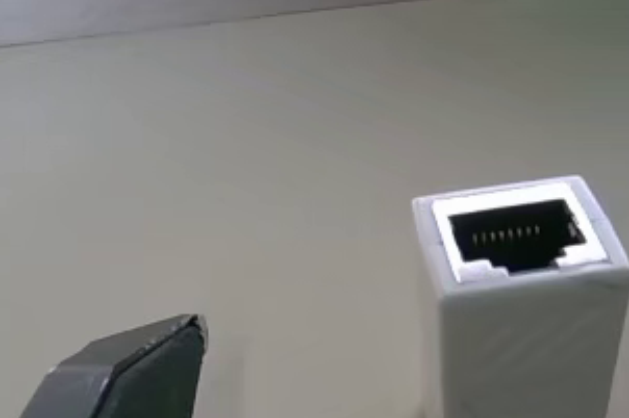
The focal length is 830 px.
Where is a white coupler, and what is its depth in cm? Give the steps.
Location: (519, 329)
Endpoints: (426, 341), (622, 330)
Size in the image = sqrt((622 - 426)^2 + (341 - 330)^2) = 196 px
Real size ≈ 2.1 cm
Distance from the camera = focal length * real size / size in the image = 830 * 2.1 / 196 = 8.9 cm
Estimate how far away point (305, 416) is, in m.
0.113
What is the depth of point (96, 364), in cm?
8.0
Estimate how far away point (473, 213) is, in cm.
9.0
